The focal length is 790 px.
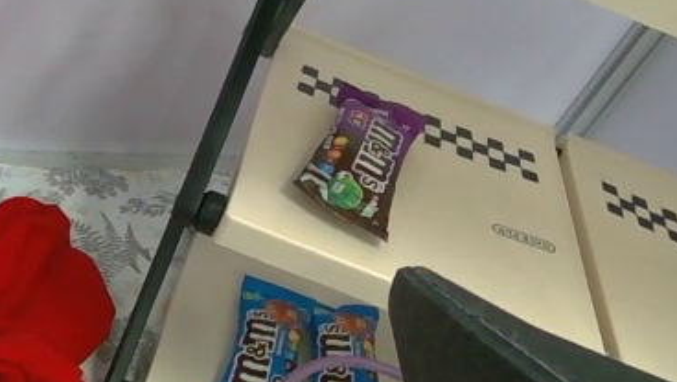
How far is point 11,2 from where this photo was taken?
624mm

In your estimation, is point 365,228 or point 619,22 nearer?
point 365,228

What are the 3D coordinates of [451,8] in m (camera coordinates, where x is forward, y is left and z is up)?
(0.853, -0.112, 0.190)

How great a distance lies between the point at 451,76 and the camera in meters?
0.926

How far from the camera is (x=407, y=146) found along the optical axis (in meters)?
0.542

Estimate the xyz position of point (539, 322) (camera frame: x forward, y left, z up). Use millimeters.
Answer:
(478, -110, -74)

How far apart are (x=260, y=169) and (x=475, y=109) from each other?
0.223 metres

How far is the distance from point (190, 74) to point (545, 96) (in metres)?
0.465

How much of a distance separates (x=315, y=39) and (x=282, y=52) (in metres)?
0.042

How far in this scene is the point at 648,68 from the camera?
3.277 feet

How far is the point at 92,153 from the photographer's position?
0.762 meters

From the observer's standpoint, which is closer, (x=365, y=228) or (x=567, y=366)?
(x=567, y=366)

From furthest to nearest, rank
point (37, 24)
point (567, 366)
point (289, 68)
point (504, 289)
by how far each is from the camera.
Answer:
1. point (37, 24)
2. point (289, 68)
3. point (504, 289)
4. point (567, 366)

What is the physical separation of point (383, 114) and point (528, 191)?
0.116 meters

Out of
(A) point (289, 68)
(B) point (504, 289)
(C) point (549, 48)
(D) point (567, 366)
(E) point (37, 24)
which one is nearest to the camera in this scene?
(D) point (567, 366)

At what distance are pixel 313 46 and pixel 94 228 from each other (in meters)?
0.263

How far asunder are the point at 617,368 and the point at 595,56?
3.121 ft

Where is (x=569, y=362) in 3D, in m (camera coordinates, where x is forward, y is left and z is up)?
(0.102, -0.027, -0.020)

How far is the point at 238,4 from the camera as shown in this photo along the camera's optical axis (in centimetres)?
72.5

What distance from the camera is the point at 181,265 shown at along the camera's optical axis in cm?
70.2

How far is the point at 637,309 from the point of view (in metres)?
0.529

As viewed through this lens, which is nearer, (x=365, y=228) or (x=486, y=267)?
(x=365, y=228)

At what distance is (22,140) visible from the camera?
0.728 m
